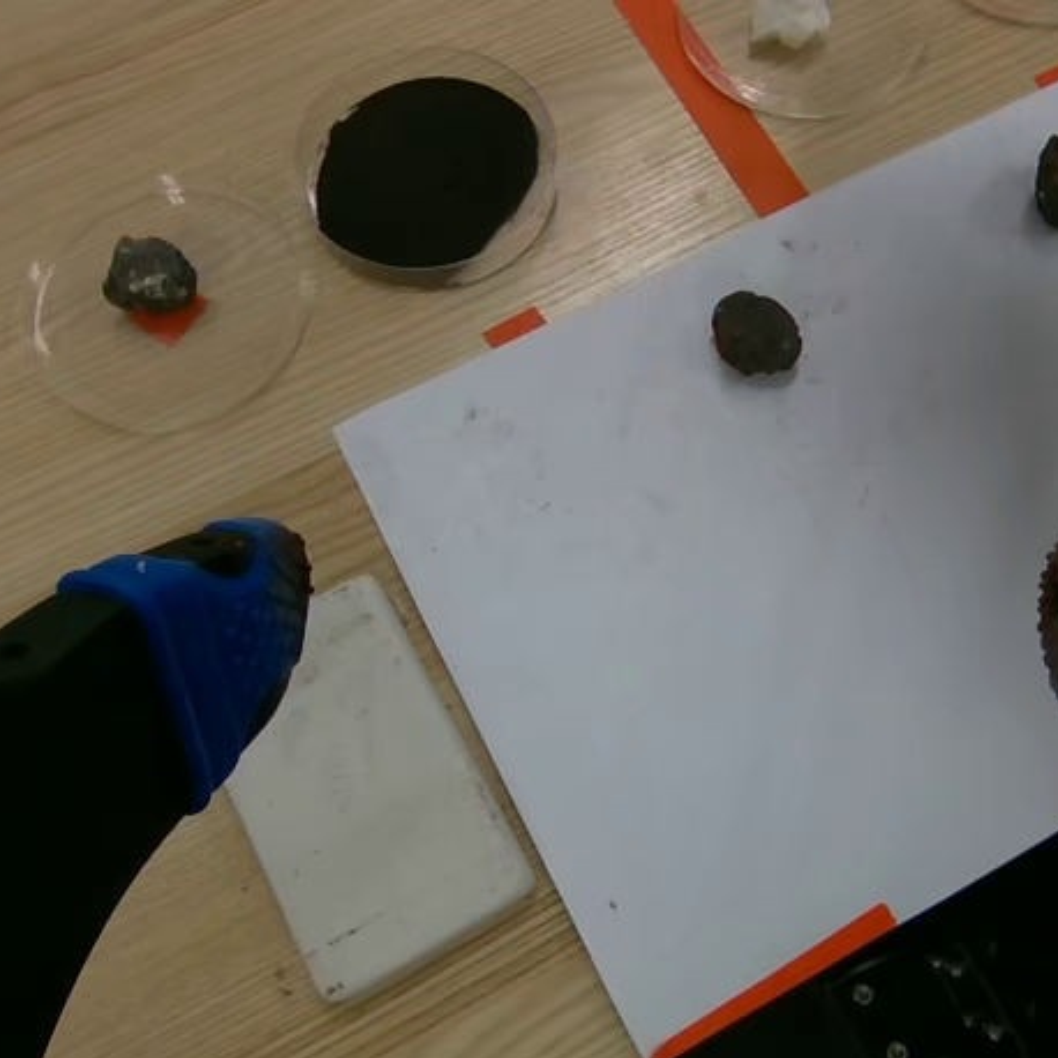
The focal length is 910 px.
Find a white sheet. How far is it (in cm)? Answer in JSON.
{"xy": [777, 601], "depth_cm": 26.9}
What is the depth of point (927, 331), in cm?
29.4
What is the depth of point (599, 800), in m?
0.254
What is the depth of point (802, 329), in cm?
29.5
